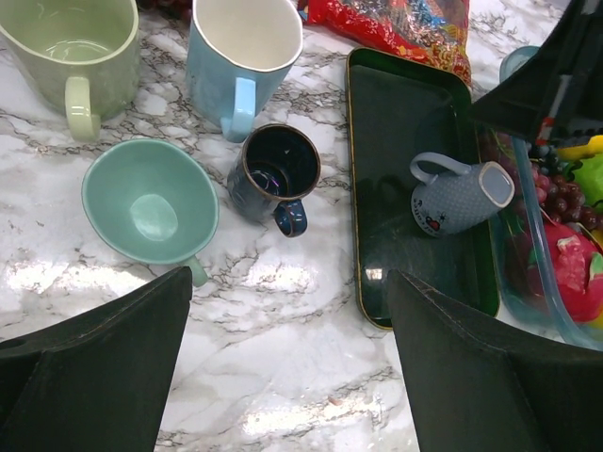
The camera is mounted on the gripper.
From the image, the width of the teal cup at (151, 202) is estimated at 9.4 cm.
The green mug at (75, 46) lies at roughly 30.8 cm from the camera.
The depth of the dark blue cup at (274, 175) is 34.9 cm.
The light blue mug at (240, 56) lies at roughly 27.1 cm from the camera.
